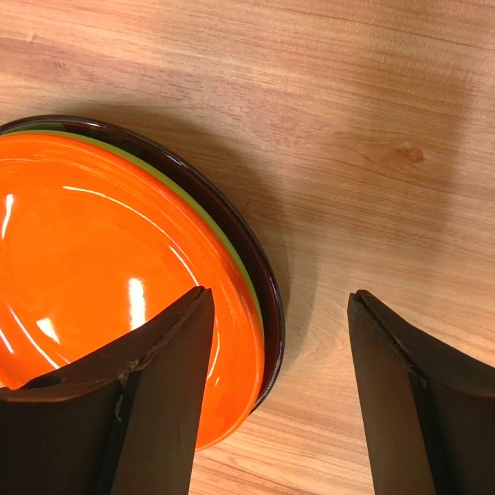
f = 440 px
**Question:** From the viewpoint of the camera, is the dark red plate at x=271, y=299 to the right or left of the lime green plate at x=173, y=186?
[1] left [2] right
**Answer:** [2] right

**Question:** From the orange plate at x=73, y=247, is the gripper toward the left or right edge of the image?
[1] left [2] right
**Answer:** [2] right

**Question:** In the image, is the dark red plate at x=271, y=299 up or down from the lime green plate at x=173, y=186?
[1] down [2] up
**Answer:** [1] down

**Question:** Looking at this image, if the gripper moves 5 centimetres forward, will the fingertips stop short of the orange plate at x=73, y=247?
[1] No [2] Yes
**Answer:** [1] No

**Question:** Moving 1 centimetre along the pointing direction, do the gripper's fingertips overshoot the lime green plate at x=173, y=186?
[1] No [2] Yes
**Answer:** [1] No

